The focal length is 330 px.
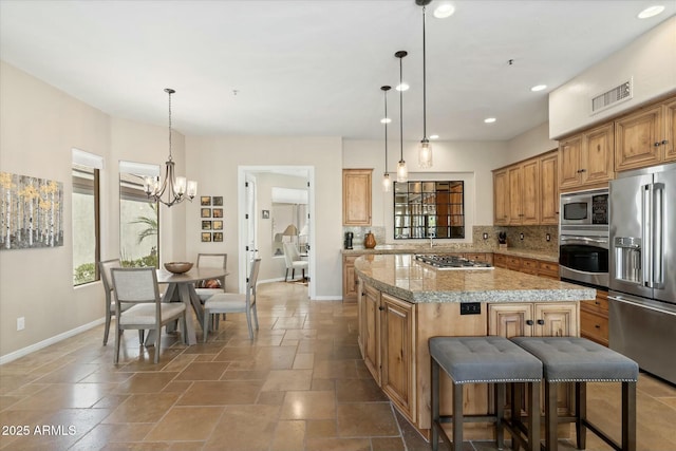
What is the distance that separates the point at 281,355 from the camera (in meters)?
3.26

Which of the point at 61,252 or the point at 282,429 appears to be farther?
the point at 61,252

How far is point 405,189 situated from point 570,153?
3056 mm

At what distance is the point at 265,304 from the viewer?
545 centimetres

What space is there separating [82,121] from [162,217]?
5.56 ft

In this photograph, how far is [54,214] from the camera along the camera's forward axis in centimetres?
371

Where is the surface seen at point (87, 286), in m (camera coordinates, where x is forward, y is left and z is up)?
(4.23, 3.23, -0.79)

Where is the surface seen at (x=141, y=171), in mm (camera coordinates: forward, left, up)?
(5156, 3089, 845)

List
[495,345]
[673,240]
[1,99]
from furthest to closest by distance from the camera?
[1,99], [673,240], [495,345]

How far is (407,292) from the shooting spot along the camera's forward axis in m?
1.93

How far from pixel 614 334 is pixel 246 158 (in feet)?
17.8

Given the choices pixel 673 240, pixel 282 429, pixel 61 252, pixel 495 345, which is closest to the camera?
pixel 495 345

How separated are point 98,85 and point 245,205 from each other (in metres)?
2.67

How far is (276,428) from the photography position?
2.10 m

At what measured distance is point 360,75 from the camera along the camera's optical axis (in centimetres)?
347

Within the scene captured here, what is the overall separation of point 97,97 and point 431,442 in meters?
4.99

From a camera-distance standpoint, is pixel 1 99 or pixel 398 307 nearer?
pixel 398 307

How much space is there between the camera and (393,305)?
2186 millimetres

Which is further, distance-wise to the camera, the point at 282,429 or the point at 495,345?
the point at 282,429

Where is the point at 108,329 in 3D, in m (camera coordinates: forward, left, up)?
(3.56, 2.49, -1.12)

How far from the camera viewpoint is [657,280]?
2.64 metres

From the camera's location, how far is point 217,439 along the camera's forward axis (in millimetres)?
1988

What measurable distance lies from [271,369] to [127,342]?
1927 millimetres
